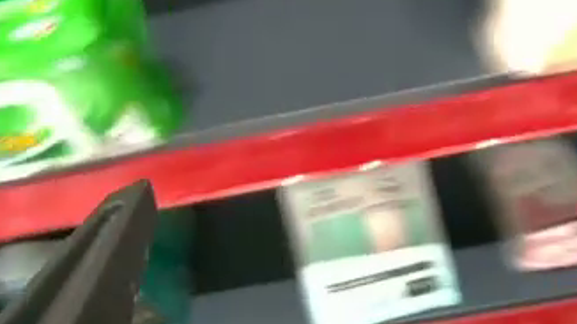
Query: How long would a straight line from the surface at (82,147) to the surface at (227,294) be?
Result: Roughly 468 mm
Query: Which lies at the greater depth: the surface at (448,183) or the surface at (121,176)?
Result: The surface at (448,183)
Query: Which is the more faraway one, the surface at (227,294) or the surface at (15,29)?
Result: The surface at (227,294)
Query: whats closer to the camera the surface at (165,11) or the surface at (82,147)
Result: The surface at (82,147)
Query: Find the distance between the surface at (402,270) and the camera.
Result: Roughly 702 mm
